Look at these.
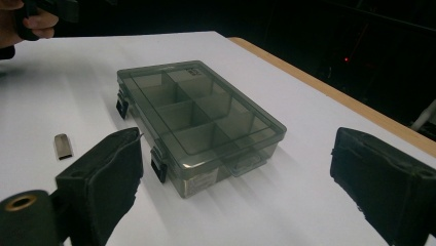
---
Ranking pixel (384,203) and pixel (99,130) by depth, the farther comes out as pixel (99,130).
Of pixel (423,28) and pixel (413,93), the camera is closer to pixel (423,28).
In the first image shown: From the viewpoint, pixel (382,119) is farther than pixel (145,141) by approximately 16.5 cm.
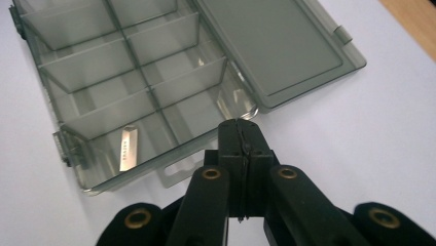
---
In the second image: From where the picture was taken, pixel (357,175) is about 19.5 cm away.
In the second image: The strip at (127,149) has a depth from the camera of 18.0 cm.
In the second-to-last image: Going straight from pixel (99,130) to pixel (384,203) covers 28.0 cm.
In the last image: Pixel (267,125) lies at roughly 20.5 cm from the camera.
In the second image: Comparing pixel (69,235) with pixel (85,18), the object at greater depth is pixel (85,18).
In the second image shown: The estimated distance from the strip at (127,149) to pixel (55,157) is 5.7 cm.
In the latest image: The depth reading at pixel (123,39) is 16.9 cm.
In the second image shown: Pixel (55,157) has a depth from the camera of 17.6 cm.
